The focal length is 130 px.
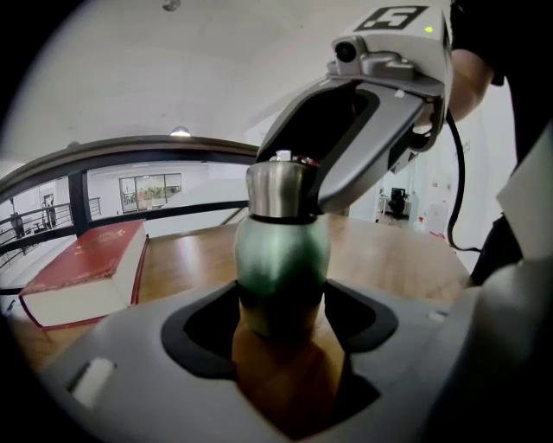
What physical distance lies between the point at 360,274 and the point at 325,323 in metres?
0.100

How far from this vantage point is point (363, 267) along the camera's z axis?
175mm

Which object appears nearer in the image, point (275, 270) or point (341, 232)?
point (275, 270)

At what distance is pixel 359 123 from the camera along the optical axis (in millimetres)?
48

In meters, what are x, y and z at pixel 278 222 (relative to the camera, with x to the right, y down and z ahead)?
(0.000, 0.002, 0.081)

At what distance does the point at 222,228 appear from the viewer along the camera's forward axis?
1.139ft

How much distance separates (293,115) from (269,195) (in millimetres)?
74

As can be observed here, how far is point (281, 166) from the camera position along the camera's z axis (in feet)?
0.206

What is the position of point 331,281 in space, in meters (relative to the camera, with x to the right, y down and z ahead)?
(0.045, 0.052, 0.099)

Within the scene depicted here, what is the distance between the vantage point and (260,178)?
0.068 m

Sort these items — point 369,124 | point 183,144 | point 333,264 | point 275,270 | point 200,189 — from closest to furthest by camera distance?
point 369,124 < point 275,270 < point 333,264 < point 183,144 < point 200,189

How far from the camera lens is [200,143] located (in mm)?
335

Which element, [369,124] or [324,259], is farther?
[324,259]

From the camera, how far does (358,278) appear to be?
0.153 meters

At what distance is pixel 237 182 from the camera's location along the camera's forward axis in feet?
6.335

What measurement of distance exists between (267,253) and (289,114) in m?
0.105

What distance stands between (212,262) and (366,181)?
0.695 feet

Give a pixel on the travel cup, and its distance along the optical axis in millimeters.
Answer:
(281, 259), 79 millimeters
